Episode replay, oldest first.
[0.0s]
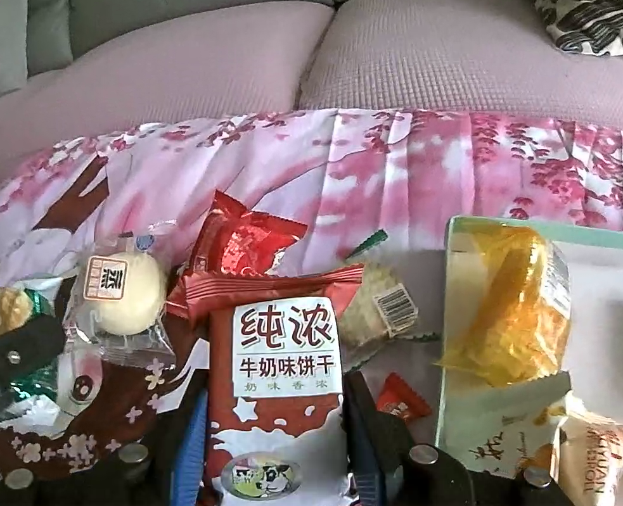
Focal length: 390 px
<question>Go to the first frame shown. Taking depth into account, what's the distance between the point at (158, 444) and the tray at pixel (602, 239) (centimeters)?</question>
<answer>25.9 centimeters.</answer>
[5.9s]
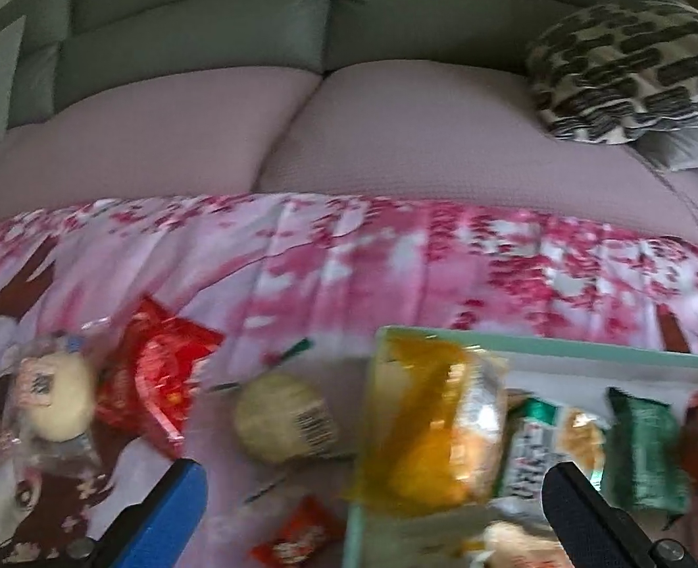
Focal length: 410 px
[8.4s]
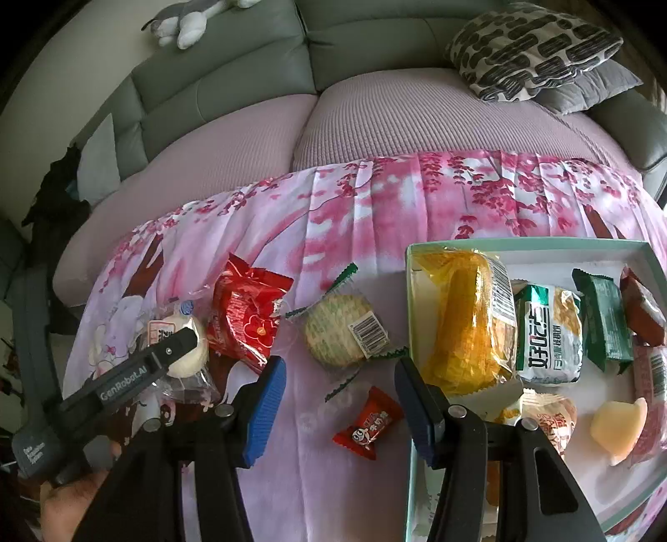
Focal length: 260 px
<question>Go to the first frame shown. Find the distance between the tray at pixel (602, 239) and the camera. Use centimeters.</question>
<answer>19.9 centimeters.</answer>
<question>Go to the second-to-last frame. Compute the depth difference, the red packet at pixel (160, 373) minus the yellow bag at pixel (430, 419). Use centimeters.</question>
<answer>3.7 centimeters.</answer>
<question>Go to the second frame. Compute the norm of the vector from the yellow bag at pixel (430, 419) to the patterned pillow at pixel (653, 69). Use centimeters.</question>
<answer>53.4 centimeters.</answer>
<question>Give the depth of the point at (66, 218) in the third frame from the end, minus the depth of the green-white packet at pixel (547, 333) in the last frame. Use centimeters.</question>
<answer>20.0 centimeters.</answer>
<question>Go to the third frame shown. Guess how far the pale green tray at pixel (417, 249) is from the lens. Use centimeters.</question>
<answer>17.0 centimeters.</answer>
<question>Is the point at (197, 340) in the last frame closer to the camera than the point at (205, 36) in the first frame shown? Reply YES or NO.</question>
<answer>YES.</answer>
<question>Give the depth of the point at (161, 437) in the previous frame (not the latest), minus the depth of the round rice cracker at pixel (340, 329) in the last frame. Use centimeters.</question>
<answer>2.5 centimeters.</answer>
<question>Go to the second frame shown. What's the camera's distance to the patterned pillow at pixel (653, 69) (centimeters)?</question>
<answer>35.9 centimeters.</answer>
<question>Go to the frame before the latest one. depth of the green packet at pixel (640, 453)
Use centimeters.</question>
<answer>15.7 centimeters.</answer>
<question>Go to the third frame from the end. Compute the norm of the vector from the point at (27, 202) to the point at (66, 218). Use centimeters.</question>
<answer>10.3 centimeters.</answer>
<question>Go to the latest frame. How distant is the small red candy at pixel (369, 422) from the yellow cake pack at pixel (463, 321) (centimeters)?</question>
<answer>7.8 centimeters.</answer>
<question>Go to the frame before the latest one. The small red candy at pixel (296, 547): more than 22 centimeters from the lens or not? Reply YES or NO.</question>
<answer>NO.</answer>
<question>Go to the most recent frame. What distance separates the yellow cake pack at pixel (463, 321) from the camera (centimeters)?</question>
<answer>11.9 centimeters.</answer>
